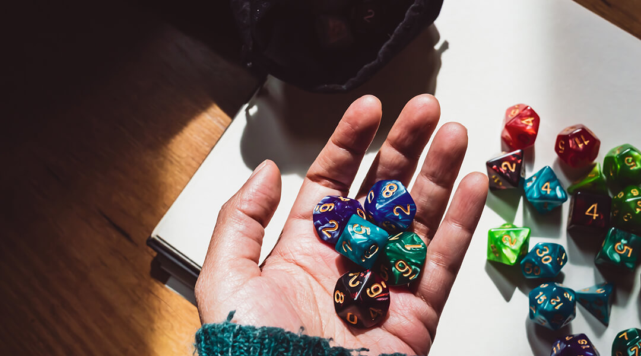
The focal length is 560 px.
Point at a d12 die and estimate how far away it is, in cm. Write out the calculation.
Location: (361, 298)
Edges: (342, 275), (380, 321)
Size in the image = √((380 − 342)² + (321 − 275)²) = 60 px
Real size ≈ 1.9 cm
Depth = focal length × real size ÷ size in the image = 560 × 1.9 ÷ 60 = 17.7 cm
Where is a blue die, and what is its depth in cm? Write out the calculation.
Location: (390, 206)
Edges: (374, 184), (406, 229)
Size in the image = √((406 − 374)² + (229 − 184)²) = 55 px
Real size ≈ 1.9 cm
Depth = focal length × real size ÷ size in the image = 560 × 1.9 ÷ 55 = 19.3 cm
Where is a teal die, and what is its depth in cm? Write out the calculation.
Location: (545, 190)
Edges: (537, 171), (552, 209)
Size in the image = √((552 − 537)² + (209 − 171)²) = 41 px
Real size ≈ 1.5 cm
Depth = focal length × real size ÷ size in the image = 560 × 1.5 ÷ 41 = 20.5 cm
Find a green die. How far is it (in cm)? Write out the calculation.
Location: (402, 258)
Edges: (391, 284), (414, 233)
Size in the image = √((414 − 391)² + (284 − 233)²) = 56 px
Real size ≈ 1.9 cm
Depth = focal length × real size ÷ size in the image = 560 × 1.9 ÷ 56 = 19.0 cm
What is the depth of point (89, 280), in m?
0.23
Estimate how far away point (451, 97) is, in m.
0.24
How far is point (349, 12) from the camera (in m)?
0.23
